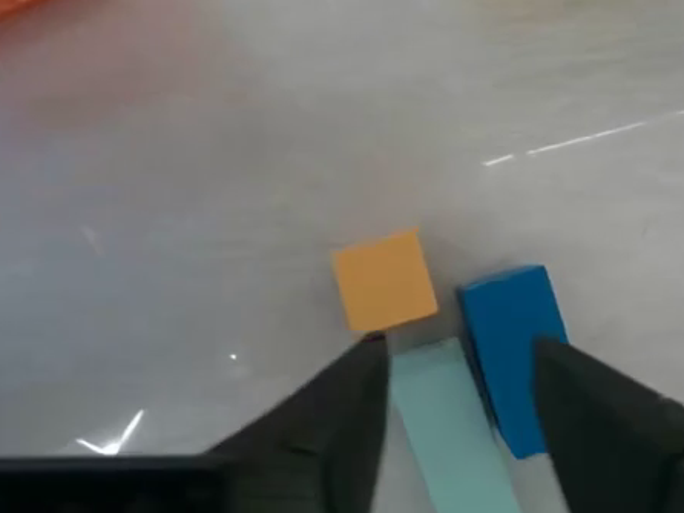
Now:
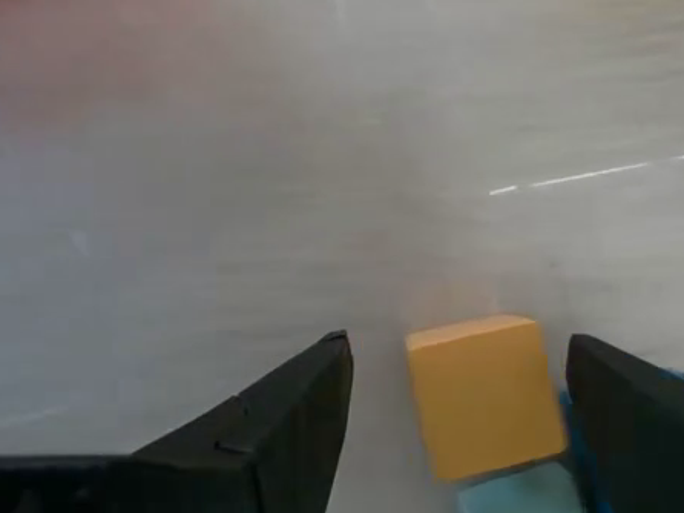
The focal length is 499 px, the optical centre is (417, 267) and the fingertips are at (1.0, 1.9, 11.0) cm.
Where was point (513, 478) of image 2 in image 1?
[430, 352]
